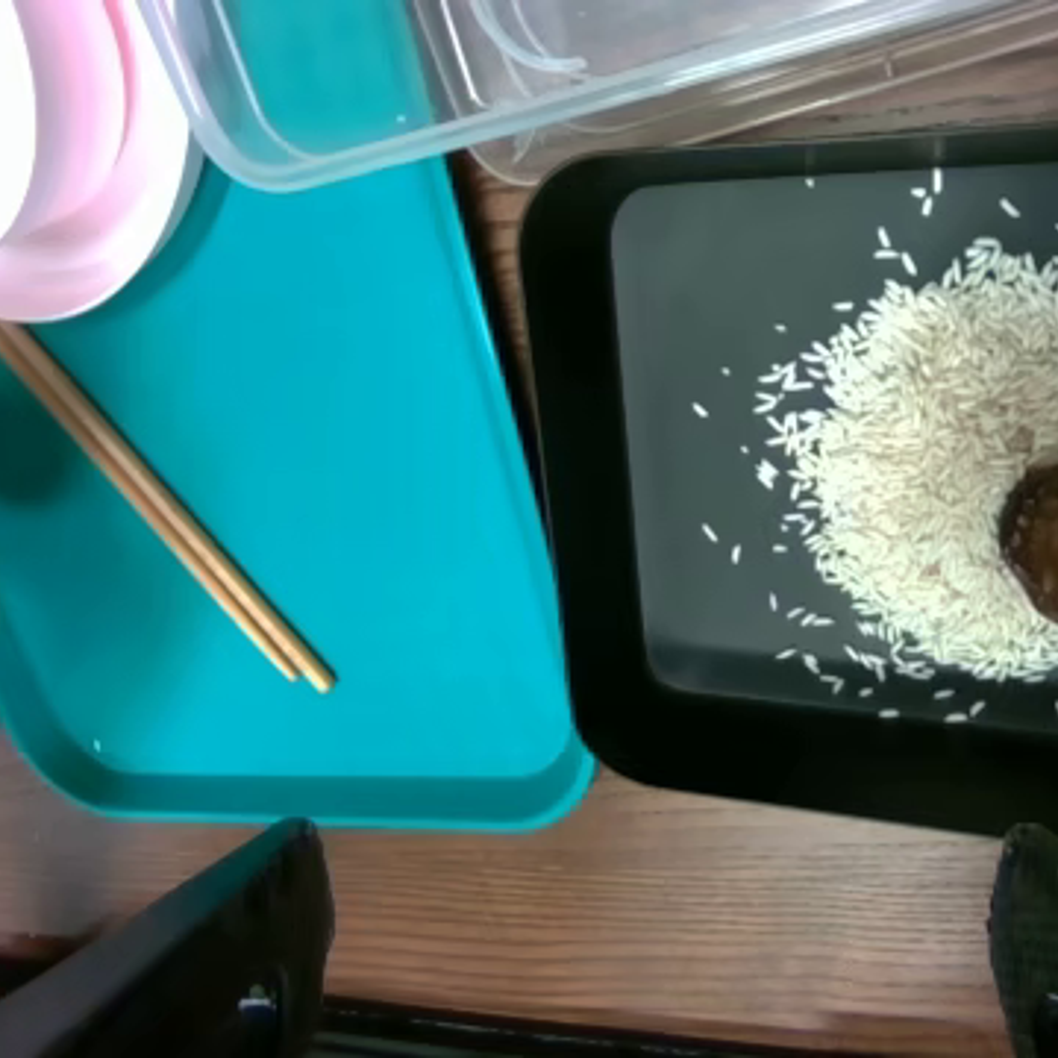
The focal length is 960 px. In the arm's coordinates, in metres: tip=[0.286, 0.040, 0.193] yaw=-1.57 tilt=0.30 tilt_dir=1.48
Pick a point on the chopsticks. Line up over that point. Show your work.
Chopsticks: pixel (166, 515)
Going straight down, the gripper lands at: (870, 384)
Error right in the image ≈ -0.263 m
Error up in the image ≈ -0.071 m
Image right, in the arm's axes = (cos(yaw), sin(yaw)) = (cos(-1.57), sin(-1.57)) = (0.001, -1.000)
Image up, in the arm's axes = (-sin(yaw), cos(yaw)) = (1.000, 0.001)
Move = error right × image right + error up × image up = -0.263 × (0.001, -1.000) + (-0.071) × (1.000, 0.001) = (-0.071, 0.263) m
New position = tip + move = (0.286, 0.040) + (-0.071, 0.263) = (0.215, 0.303) m
Length of the move = √((-0.071)² + 0.263²) = 0.272 m
Lined up already (within 0.02 m)? 0.272 ≥ 0.02, so no
